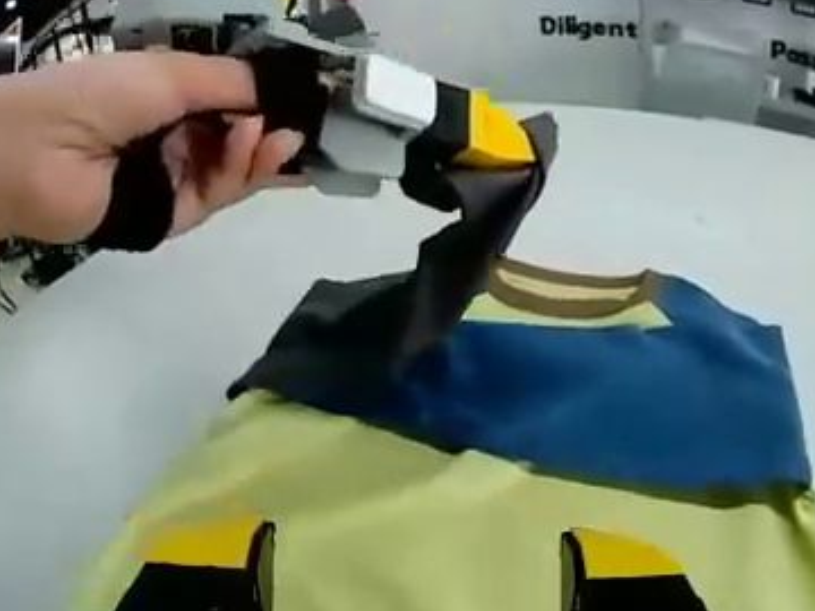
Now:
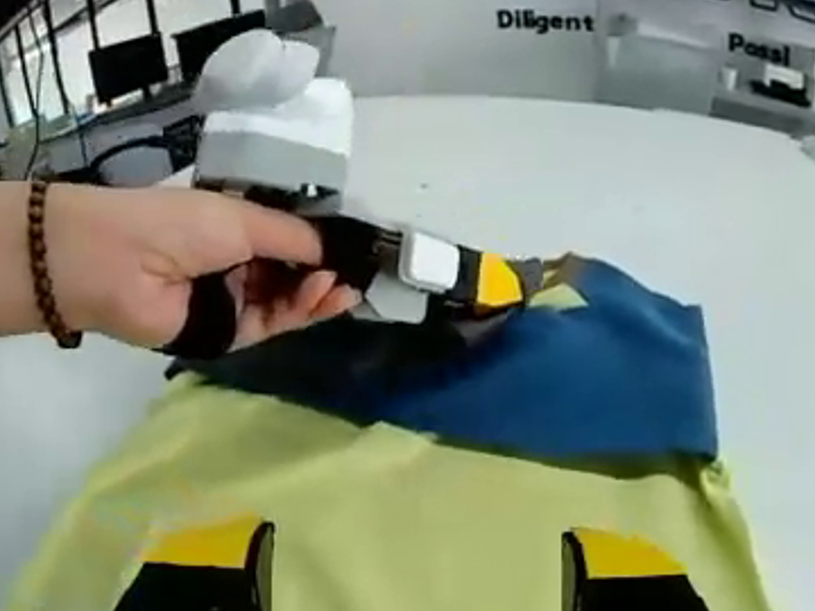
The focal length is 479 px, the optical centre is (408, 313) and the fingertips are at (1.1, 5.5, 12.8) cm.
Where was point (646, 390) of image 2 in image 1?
[738, 416]
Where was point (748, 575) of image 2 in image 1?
out of view
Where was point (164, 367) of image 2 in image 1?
[225, 383]
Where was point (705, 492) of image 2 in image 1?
[799, 521]
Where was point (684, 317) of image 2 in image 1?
[766, 338]
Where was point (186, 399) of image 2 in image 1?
[254, 420]
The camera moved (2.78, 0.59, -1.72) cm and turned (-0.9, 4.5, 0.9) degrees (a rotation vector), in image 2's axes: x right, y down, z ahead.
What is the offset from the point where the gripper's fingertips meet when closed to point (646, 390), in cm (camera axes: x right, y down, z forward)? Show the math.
Same point in image 1: (738, 416)
Lens distortion: too large to triangulate
Depth by eye: about 24.0 cm
Right of the camera: about 13.2 cm
Down from the camera: about 4.3 cm
Offset = (right, down, depth) - fingertips = (13.2, 4.3, 24.0) - (1.1, 5.5, 12.8) = (12.1, -1.2, 11.2) cm
Would closing now pinch that exact spot? no
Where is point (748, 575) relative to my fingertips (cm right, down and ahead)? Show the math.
Same point in image 1: out of view, so can't triangulate
Depth by eye: about 14.1 cm
Right of the camera: about 14.3 cm
Down from the camera: about 11.1 cm
Offset = (right, down, depth) - fingertips = (14.3, 11.1, 14.1) - (1.1, 5.5, 12.8) = (13.2, 5.6, 1.3) cm
Would closing now pinch that exact spot? no
